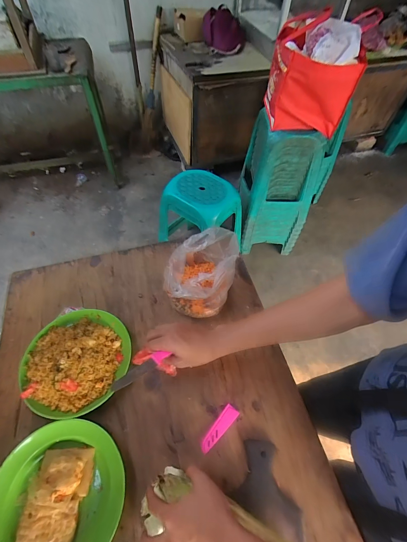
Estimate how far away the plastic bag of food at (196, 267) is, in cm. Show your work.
Edges: (206, 229), (206, 318)
Actual span ≈ 19.4 cm
Span in the image = 318 - 229 = 89 px
Focal length ≈ 270 px
Distance = focal length × actual span / span in the image = 270 × 19.4 / 89 = 58.9 cm
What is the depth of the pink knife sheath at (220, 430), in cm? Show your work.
Edges: (234, 408), (202, 452)
Actual span ≈ 10.0 cm
Span in the image = √((234 - 202)² + (452 - 408)²) = 54 px
Distance = focal length × actual span / span in the image = 270 × 10.0 / 54 = 50.0 cm
